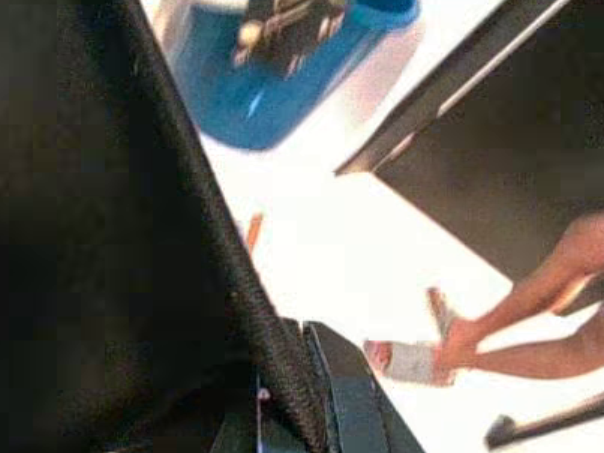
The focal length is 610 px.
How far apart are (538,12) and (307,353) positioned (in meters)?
1.11

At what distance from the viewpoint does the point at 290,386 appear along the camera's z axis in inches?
3.05

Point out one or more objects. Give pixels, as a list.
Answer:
- blue basin (246,98)

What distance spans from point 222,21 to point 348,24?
0.515ft

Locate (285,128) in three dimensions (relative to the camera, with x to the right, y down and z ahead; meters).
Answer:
(-0.024, -0.135, 0.839)

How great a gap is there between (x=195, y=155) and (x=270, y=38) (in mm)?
653

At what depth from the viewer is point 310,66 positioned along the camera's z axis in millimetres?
751

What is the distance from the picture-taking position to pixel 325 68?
76.6cm

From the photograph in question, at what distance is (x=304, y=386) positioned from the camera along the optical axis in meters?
0.08

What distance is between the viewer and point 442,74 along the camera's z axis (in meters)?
1.07

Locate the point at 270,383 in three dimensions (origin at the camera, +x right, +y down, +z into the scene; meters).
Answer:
(-0.004, 0.020, 0.077)

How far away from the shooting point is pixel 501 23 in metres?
1.02

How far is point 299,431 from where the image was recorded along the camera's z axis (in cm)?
7.4

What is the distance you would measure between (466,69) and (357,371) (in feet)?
3.56

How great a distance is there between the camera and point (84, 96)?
10.2cm
